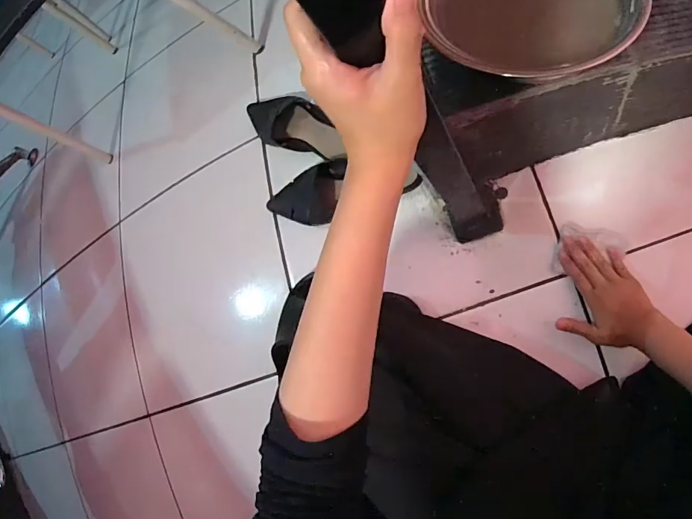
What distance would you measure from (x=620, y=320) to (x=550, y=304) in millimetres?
108

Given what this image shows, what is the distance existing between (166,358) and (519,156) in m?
0.707

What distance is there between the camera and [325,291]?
28.2cm

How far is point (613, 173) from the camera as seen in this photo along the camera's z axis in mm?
549

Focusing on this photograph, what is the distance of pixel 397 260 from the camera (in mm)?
657

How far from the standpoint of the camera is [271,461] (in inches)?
11.05

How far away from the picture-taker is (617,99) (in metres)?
0.454

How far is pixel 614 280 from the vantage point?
0.489 m

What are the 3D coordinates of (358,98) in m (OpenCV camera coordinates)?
(0.003, -0.087, 0.241)

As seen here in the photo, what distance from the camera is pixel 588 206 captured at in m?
0.557

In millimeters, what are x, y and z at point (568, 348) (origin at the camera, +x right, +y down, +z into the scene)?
(285, 117, 539)

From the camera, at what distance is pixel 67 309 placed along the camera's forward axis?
102.8 centimetres

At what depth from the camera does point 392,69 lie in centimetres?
22.5

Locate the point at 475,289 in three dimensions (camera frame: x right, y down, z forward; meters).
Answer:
(0.174, 0.040, 0.603)

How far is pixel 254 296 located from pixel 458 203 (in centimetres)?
38.8
